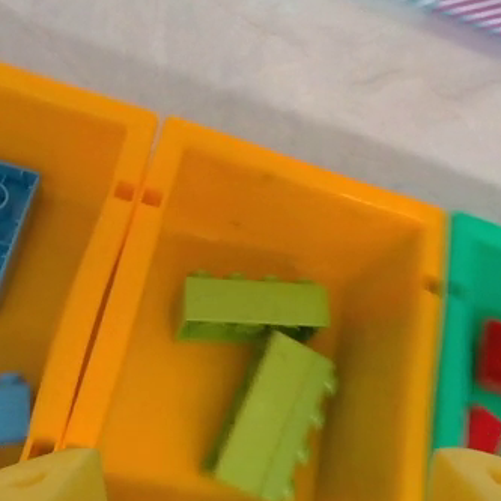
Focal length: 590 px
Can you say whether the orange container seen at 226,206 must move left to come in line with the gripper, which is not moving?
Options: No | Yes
No
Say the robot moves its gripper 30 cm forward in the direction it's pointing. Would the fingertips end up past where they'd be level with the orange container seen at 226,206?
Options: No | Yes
Yes
